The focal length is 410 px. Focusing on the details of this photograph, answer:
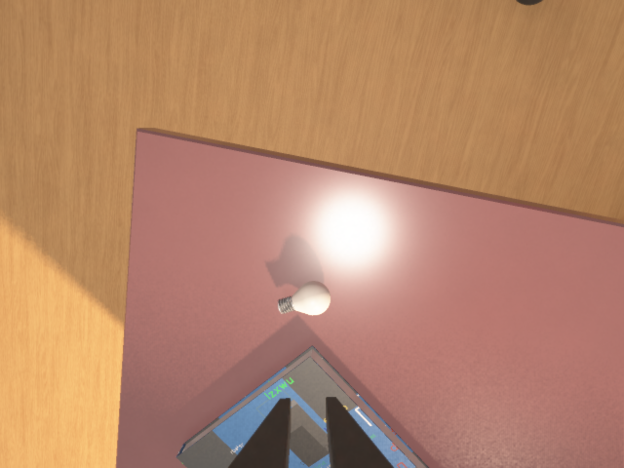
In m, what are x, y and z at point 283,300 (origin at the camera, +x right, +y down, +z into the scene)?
(-0.022, 0.050, 0.311)

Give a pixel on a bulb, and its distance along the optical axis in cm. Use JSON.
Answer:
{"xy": [306, 299], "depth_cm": 29.8}

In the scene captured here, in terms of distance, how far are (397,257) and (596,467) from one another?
0.240 m

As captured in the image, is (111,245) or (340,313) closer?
(340,313)

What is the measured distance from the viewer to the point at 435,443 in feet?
1.134

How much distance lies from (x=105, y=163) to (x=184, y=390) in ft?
2.905

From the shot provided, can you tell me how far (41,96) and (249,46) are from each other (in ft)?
1.797

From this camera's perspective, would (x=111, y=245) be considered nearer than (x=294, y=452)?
No

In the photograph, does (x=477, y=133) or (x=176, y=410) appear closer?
(x=176, y=410)

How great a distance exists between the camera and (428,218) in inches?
11.71

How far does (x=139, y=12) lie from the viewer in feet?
3.164

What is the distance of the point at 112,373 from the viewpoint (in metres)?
1.241

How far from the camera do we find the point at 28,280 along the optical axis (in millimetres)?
1187

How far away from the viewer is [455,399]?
333 millimetres

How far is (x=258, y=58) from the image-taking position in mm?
963

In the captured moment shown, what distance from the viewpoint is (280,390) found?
329 millimetres

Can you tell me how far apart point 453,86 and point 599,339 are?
756 millimetres

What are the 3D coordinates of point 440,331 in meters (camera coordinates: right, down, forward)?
(0.099, 0.075, 0.319)
